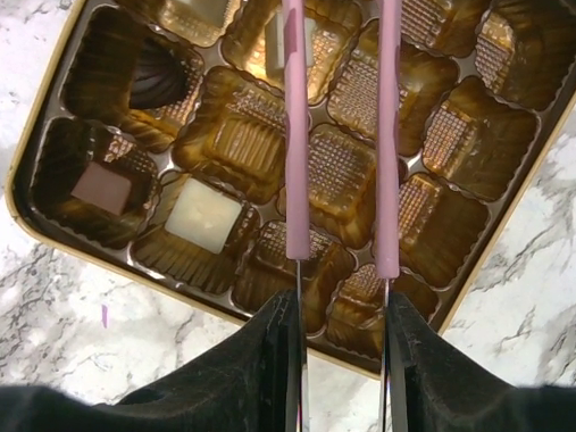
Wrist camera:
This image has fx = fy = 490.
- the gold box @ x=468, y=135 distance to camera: 9 inches.
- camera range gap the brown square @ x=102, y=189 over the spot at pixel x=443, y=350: 5 inches.
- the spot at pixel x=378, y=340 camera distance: 9 inches.
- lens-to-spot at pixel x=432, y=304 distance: 8 inches.
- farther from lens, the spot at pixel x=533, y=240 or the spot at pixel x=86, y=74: The spot at pixel x=533, y=240.
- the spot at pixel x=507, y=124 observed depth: 8 inches.
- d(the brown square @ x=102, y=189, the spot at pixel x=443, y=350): 6 inches.
